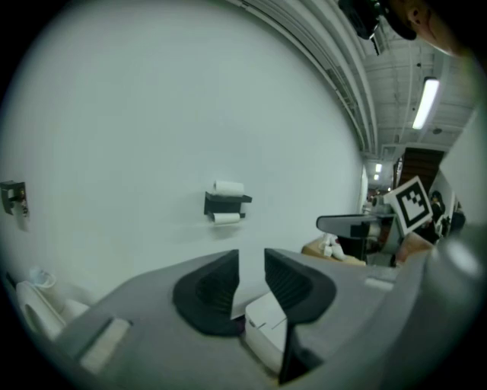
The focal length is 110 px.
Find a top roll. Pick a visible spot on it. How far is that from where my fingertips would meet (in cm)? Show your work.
Where the fingertips would meet: at (253, 247), depth ≈ 11.0 cm
Top roll: at (227, 187), depth ≈ 38.4 cm
Forward = object depth - fingertip depth = 38.4 - 11.0 = 27.4 cm
Right of the fingertips ≈ -6.6 cm
Down from the fingertips ≈ -7.5 cm
Distance = sqrt(forward^2 + right^2 + down^2) = sqrt(27.4^2 + (-6.6)^2 + (-7.5)^2) = 29.2 cm
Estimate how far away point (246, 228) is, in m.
0.565
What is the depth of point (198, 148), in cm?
39.5
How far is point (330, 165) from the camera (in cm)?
102.9
